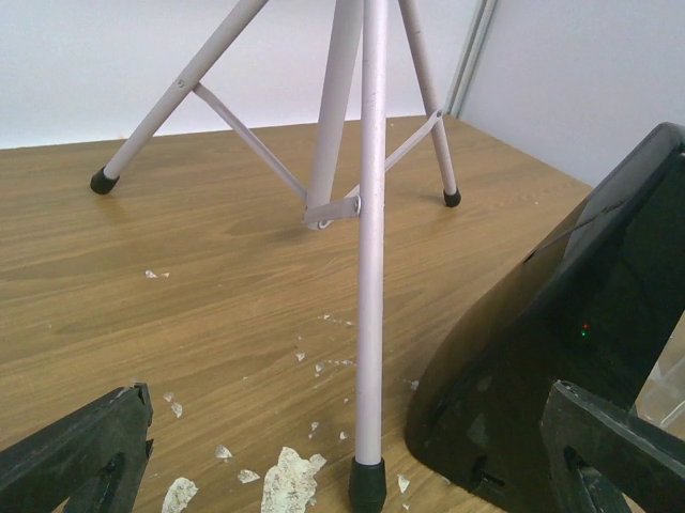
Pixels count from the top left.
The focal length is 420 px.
Depth of pixel (109, 401) from the viewer? 83 mm
depth check: pixel (212, 141) vs pixel (515, 262), which is farther pixel (212, 141)
Can you tell if pixel (423, 252) is more than 300 mm away from the camera? Return a boolean. true
Is it the case that pixel (29, 186) is closer to the camera than pixel (272, 437)? Return a boolean. false
Find the depth of pixel (660, 78). 591 mm
Distance, pixel (212, 141) to pixel (515, 262)? 393 mm
